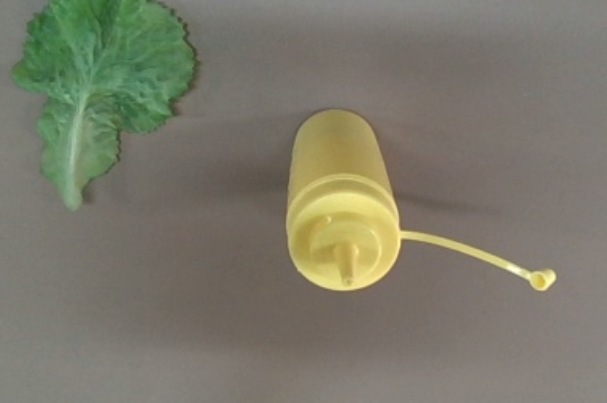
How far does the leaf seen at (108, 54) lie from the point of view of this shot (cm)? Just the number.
43.7
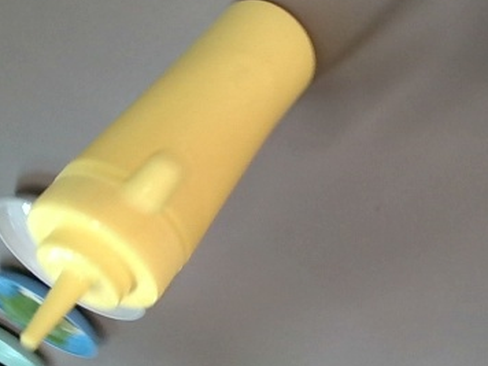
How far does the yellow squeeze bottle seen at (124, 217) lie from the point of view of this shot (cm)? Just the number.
19.0
